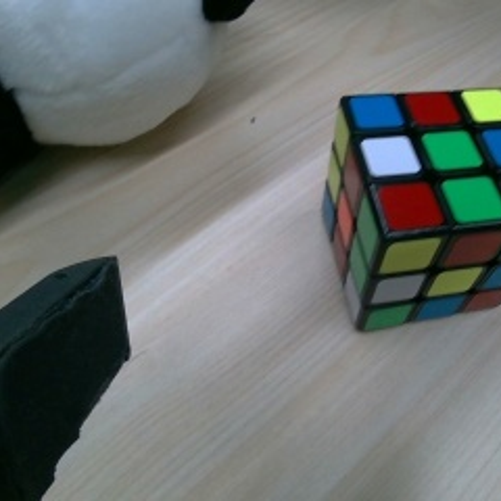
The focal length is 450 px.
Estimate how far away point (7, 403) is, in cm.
5.7
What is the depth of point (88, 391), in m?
0.074
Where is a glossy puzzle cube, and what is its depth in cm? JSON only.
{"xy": [449, 213], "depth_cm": 11.8}
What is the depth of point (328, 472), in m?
0.136
